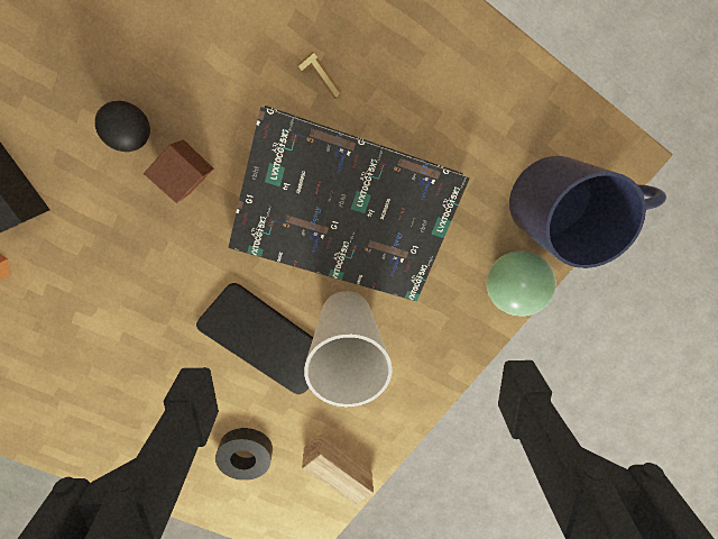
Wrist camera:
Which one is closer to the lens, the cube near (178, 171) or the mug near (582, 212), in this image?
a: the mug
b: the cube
b
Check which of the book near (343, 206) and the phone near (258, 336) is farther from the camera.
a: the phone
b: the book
a
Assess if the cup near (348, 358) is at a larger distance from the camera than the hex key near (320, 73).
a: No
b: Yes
b
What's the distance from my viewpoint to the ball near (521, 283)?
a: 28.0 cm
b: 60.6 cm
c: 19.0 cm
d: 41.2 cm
d
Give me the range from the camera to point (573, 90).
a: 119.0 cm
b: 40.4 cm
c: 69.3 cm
b
